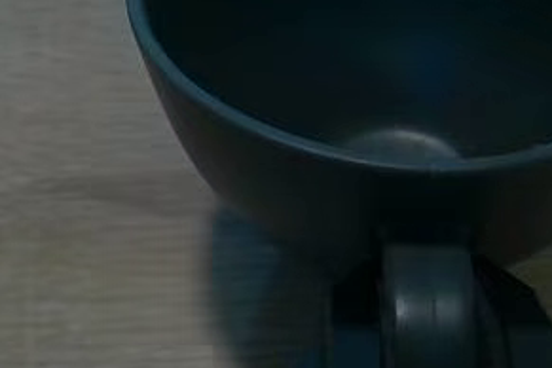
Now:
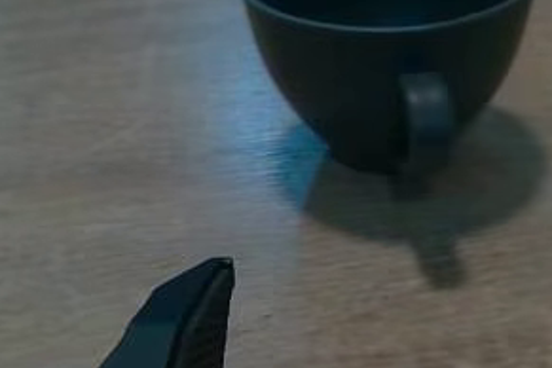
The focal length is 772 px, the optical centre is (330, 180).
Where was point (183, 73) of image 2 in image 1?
[29, 19]
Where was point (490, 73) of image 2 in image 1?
moved
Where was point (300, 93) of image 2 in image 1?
moved
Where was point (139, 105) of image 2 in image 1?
out of view
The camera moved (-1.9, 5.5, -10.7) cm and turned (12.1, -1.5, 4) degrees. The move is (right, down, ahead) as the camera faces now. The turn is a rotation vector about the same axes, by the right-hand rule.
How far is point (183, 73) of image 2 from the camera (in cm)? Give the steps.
Match in image 1: (29, 19)
Lens distortion: small
Corrected for the turn = (29, 19) rotated by (-12.1, 1.5, -4) degrees = (53, 205)
Shift in y = 205 − 73 = 132 px
Pixels from centre = 205 − 180 = 25 px
Depth = (focal length × move down − pixels from centre × move ahead) / shift = (772 × 5.5 − 25 × (-10.7)) / 132 = (4246 − (-267.5)) / 132 = 4513.5 / 132 = 34.2 cm
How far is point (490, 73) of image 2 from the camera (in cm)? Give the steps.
Match in image 1: it moved, so can't triangulate
Depth ≈ 23.8 cm
